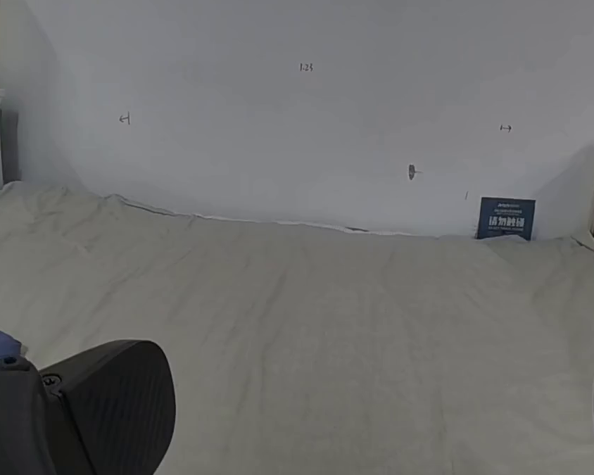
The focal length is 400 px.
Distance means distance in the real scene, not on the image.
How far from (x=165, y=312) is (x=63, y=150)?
108.9 cm

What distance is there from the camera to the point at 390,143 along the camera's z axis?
3.634ft

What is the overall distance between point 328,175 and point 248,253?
0.38 meters

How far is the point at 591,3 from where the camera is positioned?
0.81 meters

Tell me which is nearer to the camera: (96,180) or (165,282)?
(165,282)

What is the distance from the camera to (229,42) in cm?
112.1

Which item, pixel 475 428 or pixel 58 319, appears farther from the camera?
pixel 58 319

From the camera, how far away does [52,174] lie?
144.5 centimetres

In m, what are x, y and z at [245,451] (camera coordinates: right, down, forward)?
(-0.068, 0.241, 0.419)

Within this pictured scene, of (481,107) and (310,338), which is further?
(481,107)

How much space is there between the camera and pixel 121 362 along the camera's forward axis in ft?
0.28

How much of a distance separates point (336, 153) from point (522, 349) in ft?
2.55

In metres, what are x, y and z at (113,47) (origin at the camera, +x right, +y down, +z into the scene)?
(-0.675, -0.611, 1.218)

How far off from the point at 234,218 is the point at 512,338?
3.031 ft

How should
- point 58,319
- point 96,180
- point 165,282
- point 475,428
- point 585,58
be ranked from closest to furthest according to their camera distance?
1. point 475,428
2. point 58,319
3. point 165,282
4. point 585,58
5. point 96,180

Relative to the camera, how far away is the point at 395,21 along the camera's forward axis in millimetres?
990

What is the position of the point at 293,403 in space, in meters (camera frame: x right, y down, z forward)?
(-0.012, 0.211, 0.490)

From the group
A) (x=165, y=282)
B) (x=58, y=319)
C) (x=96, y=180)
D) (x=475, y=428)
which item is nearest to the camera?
(x=475, y=428)

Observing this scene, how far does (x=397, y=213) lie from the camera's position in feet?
3.83

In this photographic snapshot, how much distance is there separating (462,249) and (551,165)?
40.8 centimetres

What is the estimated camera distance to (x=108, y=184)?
1.38 m

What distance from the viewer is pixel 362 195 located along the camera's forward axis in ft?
3.85

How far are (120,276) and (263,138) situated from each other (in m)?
0.62
